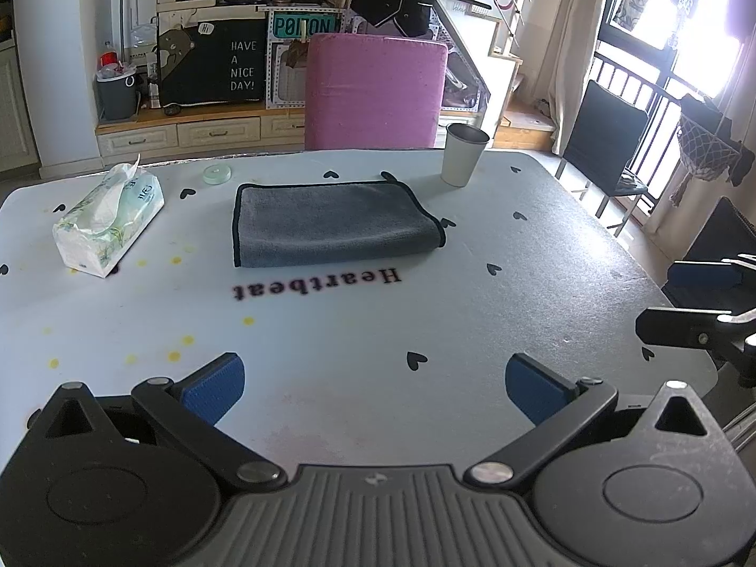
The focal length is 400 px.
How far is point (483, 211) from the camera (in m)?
0.69
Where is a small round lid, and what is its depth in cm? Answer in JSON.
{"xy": [218, 173], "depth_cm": 63.6}
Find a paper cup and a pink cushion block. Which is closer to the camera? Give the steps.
Paper cup: at (465, 141), depth ≈ 66.1 cm
Pink cushion block: at (374, 91), depth ≈ 191.8 cm
Depths: 66.1 < 191.8
Closer: paper cup
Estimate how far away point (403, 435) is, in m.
0.37
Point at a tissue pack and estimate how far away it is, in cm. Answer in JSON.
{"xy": [94, 235], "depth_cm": 41.2}
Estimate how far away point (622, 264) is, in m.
0.64
